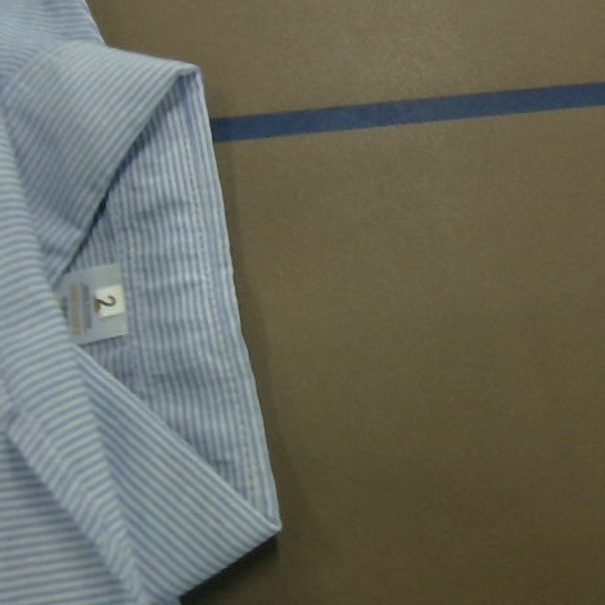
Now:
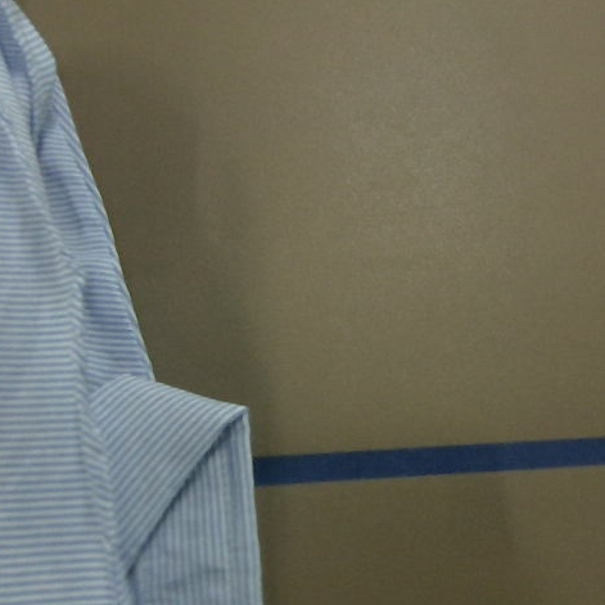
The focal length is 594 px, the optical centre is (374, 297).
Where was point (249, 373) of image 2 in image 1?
[202, 47]
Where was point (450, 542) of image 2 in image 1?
[401, 178]
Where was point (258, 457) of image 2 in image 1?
[217, 116]
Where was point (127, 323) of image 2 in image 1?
[81, 5]
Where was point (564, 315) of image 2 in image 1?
out of view
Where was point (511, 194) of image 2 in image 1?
out of view
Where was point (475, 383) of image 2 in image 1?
[419, 49]
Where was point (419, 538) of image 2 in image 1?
[373, 176]
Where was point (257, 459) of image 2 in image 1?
[216, 117]
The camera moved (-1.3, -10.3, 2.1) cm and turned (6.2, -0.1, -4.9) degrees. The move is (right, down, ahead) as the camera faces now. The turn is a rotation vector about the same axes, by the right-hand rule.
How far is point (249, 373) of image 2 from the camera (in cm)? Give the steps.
Same point in image 1: (202, 47)
Lens distortion: small
With the camera's turn undone = (202, 47) rotated by (-6.2, 0.1, 4.9) degrees = (228, 107)
Disparity in y = 107 - 373 = -266 px
Pixels from centre = 107 - 297 = -190 px
Depth = (focal length * move down - pixels from centre * move ahead) / disparity = (594 * (-10.3) - (-190) * 2.1) / (-266) = (-6118.2 - (-399)) / (-266) = -5719.2 / (-266) = 21.5 cm
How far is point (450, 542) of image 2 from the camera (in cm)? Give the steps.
Same point in image 1: (401, 178)
Lens distortion: small
With the camera's turn undone = (401, 178) rotated by (-6.2, 0.1, 4.9) degrees = (409, 246)
Disparity in y = 246 - 542 = -296 px
Pixels from centre = 246 - 297 = -51 px
Depth = (focal length * move down - pixels from centre * move ahead) / disparity = (594 * (-10.3) - (-51) * 2.1) / (-296) = (-6118.2 - (-107.1)) / (-296) = -6011.1 / (-296) = 20.3 cm
